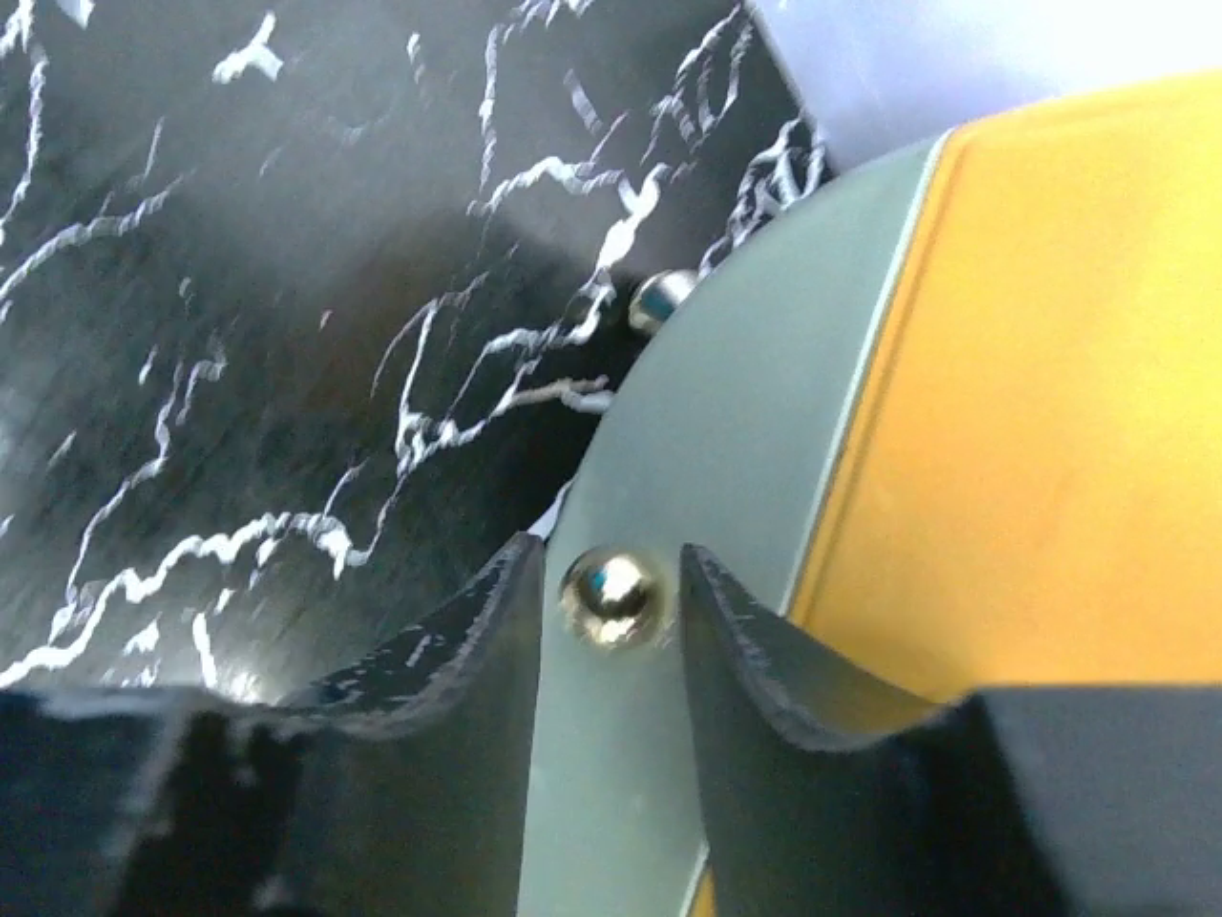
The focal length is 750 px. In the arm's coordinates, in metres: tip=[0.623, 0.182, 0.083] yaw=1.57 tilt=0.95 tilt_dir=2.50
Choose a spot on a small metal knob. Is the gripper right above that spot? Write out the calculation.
Small metal knob: at (608, 587)
Where the gripper would land: (457, 511)
Error right in the image: about 0.009 m
Error up in the image: about -0.010 m
Image right, in the arm's axes = (cos(yaw), sin(yaw)) = (cos(1.57), sin(1.57)) = (0.001, 1.000)
Image up, in the arm's axes = (-sin(yaw), cos(yaw)) = (-1.000, 0.001)
Move = error right * image right + error up * image up = 0.009 * (0.001, 1.000) + (-0.010) * (-1.000, 0.001) = (0.010, 0.009) m
New position = tip + move = (0.623, 0.182) + (0.010, 0.009) = (0.633, 0.191) m
Length of the move = sqrt(0.010^2 + 0.009^2) = 0.013 m
Lined up (within 0.02 m)? 0.013 < 0.02, so yes
